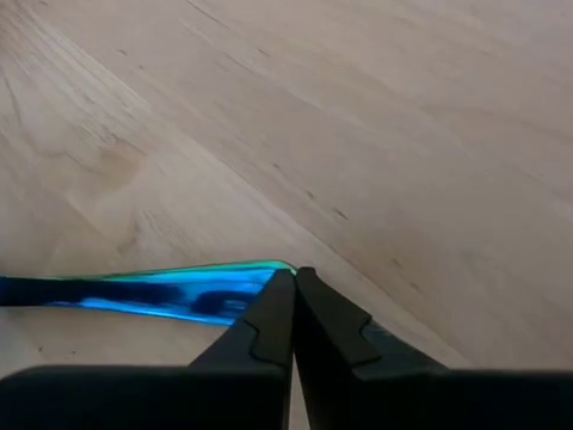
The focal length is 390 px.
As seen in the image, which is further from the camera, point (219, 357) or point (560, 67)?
point (560, 67)

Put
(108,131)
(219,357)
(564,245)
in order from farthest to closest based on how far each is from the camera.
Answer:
(108,131)
(564,245)
(219,357)

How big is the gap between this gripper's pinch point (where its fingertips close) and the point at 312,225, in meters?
0.018

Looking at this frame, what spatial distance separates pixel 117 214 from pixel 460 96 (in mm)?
99

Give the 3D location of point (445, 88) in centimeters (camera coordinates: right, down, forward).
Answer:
(4.0, -3.2, 10.0)

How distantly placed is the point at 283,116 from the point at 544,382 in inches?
3.35

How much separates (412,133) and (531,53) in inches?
1.29

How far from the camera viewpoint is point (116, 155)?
0.115m

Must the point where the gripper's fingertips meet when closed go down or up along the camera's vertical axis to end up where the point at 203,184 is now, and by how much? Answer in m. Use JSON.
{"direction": "up", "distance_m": 0.027}

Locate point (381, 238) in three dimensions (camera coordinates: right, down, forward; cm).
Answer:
(2.4, 0.6, 10.0)

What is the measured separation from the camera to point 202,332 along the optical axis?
10.5 centimetres

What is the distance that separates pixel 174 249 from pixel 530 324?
0.296ft

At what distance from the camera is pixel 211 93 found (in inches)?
4.33

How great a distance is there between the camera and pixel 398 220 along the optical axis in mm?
100

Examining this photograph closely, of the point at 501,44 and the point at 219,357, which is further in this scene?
the point at 501,44

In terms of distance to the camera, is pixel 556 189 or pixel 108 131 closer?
pixel 556 189

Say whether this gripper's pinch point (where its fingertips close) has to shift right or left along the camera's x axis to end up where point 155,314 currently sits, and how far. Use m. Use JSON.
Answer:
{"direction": "left", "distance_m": 0.039}

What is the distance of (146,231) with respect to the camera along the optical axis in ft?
0.354

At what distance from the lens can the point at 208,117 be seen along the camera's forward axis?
10.9 centimetres

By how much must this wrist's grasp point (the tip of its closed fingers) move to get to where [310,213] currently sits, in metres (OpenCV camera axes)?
(0.005, -0.019, -0.006)

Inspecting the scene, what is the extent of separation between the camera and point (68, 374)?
0.033 meters

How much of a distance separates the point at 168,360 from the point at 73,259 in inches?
1.70

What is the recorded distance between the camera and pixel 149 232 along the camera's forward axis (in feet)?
0.353

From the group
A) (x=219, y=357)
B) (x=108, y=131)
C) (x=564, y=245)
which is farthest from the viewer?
(x=108, y=131)

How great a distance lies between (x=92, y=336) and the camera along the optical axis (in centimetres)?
11.0

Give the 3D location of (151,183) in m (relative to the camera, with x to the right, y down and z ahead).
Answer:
(-0.040, -0.009, 0.110)

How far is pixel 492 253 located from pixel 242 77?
0.260ft
